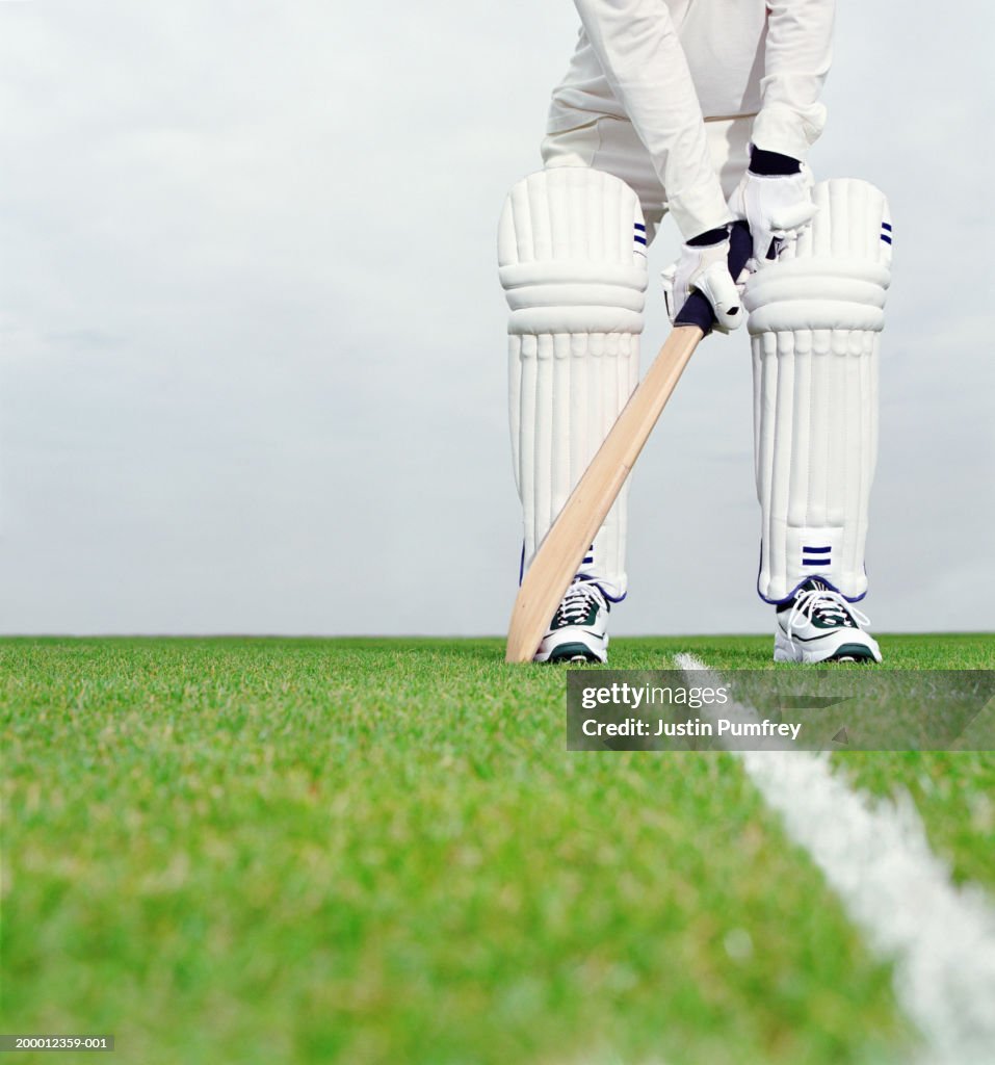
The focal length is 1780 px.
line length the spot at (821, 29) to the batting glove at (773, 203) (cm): 30
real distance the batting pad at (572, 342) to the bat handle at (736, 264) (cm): 30
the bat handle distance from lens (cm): 290
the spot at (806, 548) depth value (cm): 291
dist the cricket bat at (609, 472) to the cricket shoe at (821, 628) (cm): 45
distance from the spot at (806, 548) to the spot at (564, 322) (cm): 54
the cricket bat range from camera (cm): 272
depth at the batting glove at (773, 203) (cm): 285
